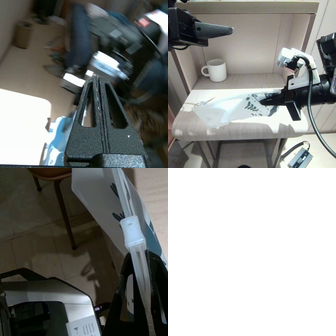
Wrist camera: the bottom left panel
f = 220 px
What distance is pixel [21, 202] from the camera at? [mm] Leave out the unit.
1267
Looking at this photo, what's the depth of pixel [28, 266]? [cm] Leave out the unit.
111.2
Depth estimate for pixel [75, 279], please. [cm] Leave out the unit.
103.8
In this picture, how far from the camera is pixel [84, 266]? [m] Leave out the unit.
1.053
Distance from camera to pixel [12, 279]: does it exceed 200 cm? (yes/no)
no
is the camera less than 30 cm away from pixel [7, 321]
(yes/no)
no
